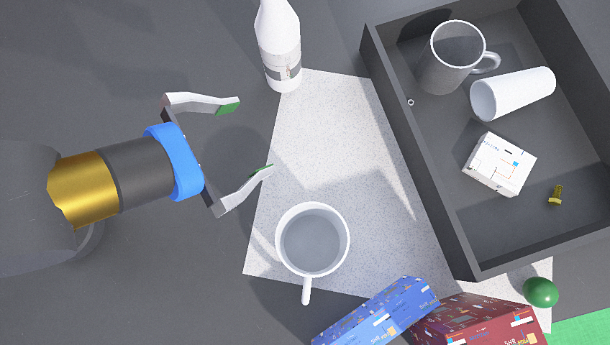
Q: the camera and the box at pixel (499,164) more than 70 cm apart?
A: no
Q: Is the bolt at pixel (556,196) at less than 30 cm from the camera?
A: no
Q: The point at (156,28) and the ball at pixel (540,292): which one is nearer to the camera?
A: the ball at pixel (540,292)
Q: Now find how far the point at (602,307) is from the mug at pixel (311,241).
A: 42.7 cm
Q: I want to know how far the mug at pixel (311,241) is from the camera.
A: 53.9 cm
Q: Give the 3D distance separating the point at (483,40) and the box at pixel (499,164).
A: 18.3 cm
